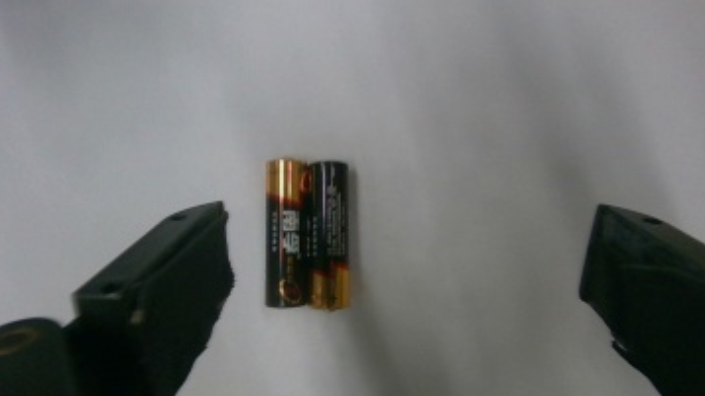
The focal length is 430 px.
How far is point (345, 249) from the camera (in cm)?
14.5
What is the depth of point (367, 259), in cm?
15.6
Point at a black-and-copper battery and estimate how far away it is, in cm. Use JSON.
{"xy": [329, 241], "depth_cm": 14.2}
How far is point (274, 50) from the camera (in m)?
0.161
